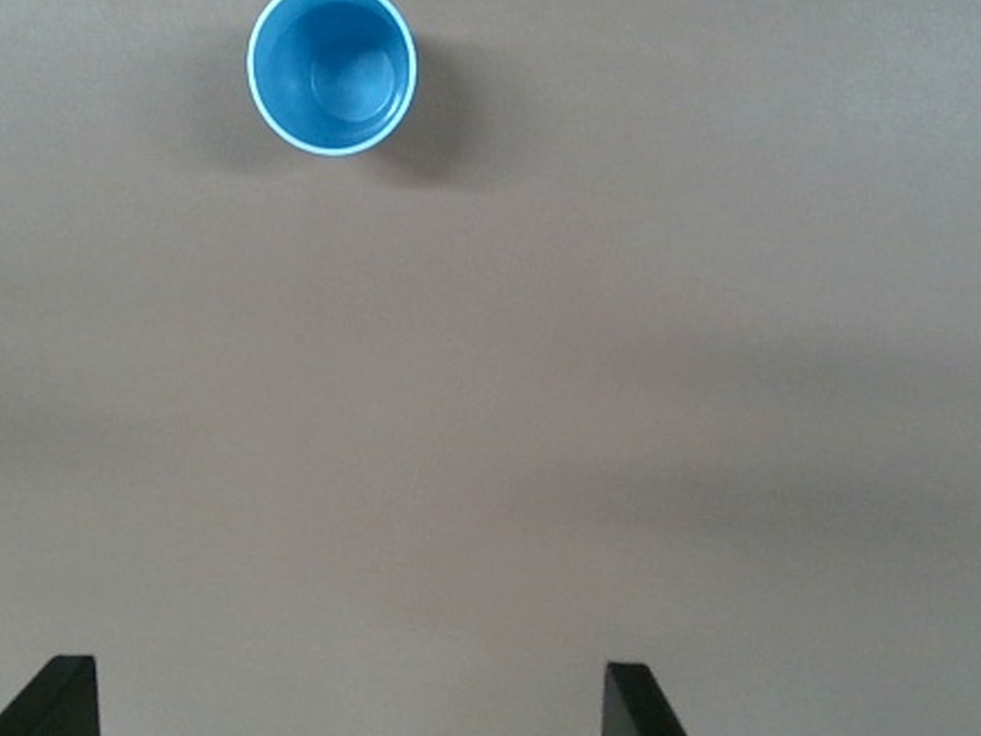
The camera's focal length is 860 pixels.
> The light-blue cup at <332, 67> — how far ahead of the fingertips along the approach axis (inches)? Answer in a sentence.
Looking down the gripper's axis, the fingertips are behind the light-blue cup at <332, 67> by 13.8 in.
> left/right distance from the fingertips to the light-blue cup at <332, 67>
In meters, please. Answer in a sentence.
With respect to the gripper tips, the lateral displacement of the light-blue cup at <332, 67> is 0.033 m to the left.
